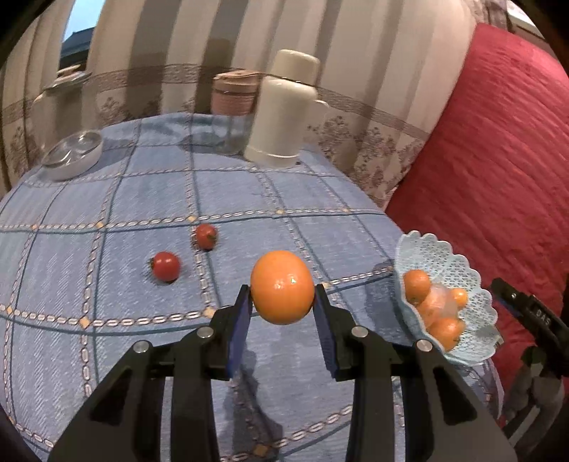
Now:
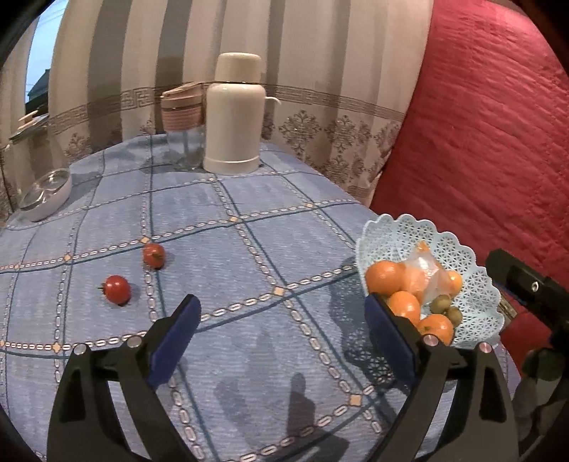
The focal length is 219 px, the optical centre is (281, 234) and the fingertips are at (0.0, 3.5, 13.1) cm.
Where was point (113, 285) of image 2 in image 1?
[163, 261]
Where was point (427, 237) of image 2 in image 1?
[443, 256]
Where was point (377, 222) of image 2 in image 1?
[408, 237]
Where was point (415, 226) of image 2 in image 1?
[435, 245]
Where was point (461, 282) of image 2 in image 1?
[466, 300]
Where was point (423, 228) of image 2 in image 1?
[441, 248]
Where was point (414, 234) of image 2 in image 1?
[433, 252]
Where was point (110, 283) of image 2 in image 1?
[160, 259]
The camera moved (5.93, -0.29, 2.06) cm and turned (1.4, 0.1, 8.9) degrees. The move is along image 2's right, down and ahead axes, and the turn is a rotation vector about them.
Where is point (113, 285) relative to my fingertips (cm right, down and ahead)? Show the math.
Match in image 1: (163, 261)
Lens distortion: too large to triangulate
Depth: about 15.9 cm
Right of the camera: about -16.1 cm
Down from the camera: about 4.9 cm
Offset = (right, down, depth) - fingertips = (-16.1, 4.9, 15.9) - (0.0, 3.5, 13.1) = (-16.1, 1.4, 2.8) cm
Is that point where the fingertips would close? no
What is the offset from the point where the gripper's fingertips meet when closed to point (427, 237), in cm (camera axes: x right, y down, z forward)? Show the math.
Match in image 1: (443, 256)
Lens distortion: too large to triangulate
Depth: about 26.8 cm
Right of the camera: about 21.2 cm
Down from the camera: about 0.5 cm
Offset = (right, down, depth) - fingertips = (21.2, 0.5, 26.8) - (0.0, 3.5, 13.1) = (21.2, -3.0, 13.7) cm
Is that point where the fingertips would close? no
